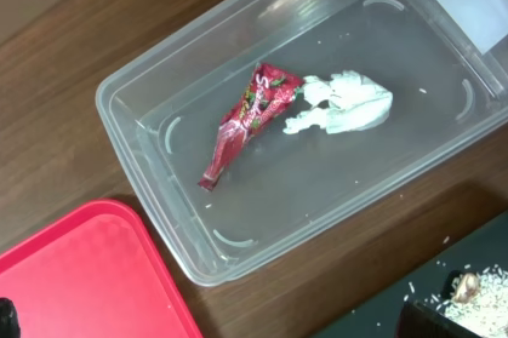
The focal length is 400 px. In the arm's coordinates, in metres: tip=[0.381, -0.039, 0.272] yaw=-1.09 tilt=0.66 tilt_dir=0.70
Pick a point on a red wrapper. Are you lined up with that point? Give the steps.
Red wrapper: at (267, 98)
Spot straight below the gripper: (257, 274)
Gap right in the image: about 0.014 m
Gap up in the image: about 0.162 m
Image right, in the arm's axes = (cos(yaw), sin(yaw)) = (cos(-1.09), sin(-1.09)) = (0.462, -0.887)
Image up, in the arm's axes = (-sin(yaw), cos(yaw)) = (0.887, 0.462)
Move = gap right * image right + gap up * image up = 0.014 * (0.462, -0.887) + 0.162 * (0.887, 0.462) = (0.150, 0.062) m
New position = tip + move = (0.381, -0.039) + (0.150, 0.062) = (0.531, 0.023) m
Length of the move = sqrt(0.150^2 + 0.062^2) = 0.162 m
Lined up (within 0.02 m)? 0.162 >= 0.02, so no
